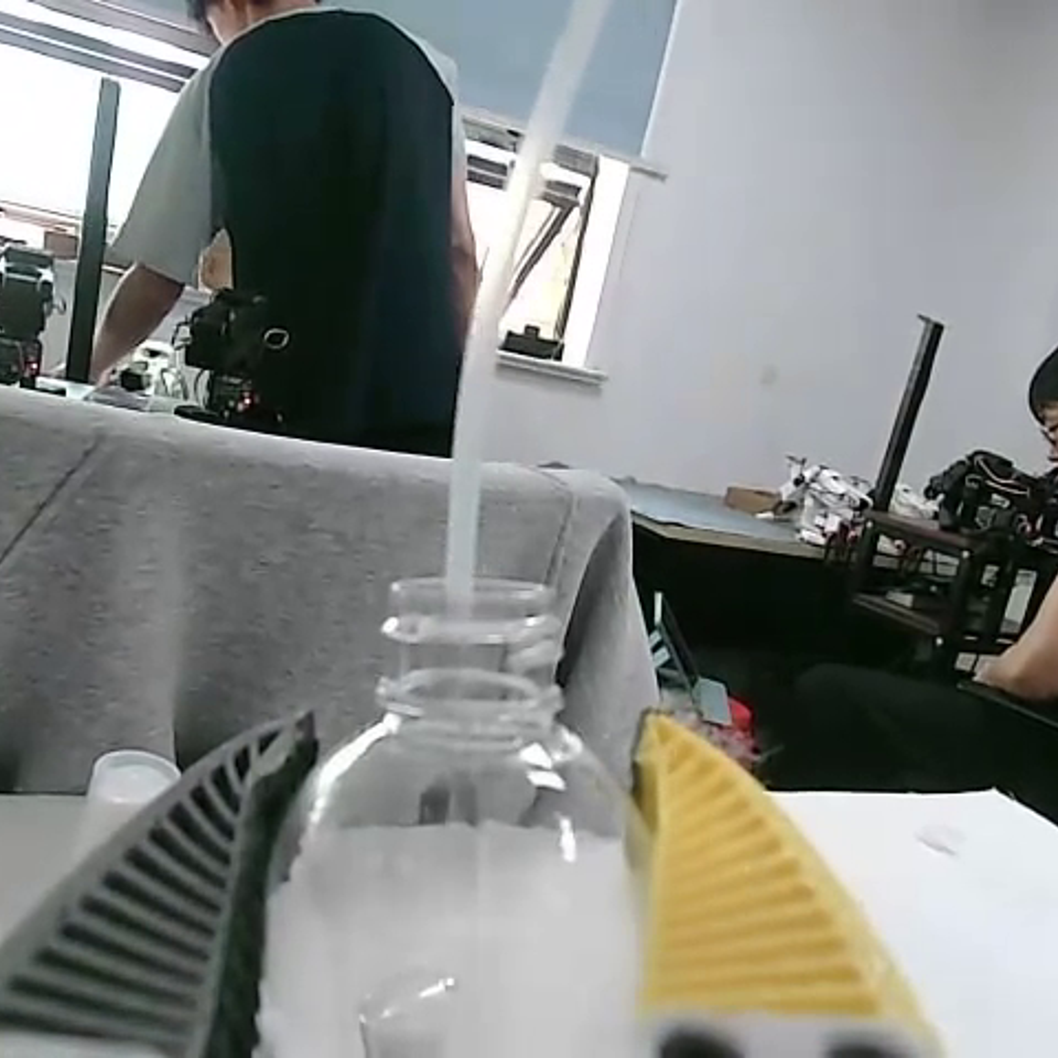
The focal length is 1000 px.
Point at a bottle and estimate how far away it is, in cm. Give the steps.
Location: (459, 860)
Edges: (288, 816), (639, 827)
Size in pixels = √((639 - 288)² + (827 - 816)²) = 351 px
Real size ≈ 3.5 cm
Distance = focal length · real size / size in pixels = 1000 · 3.5 / 351 = 10.0 cm
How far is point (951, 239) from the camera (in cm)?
284.3
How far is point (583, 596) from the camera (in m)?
0.554
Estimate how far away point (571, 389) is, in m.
2.654
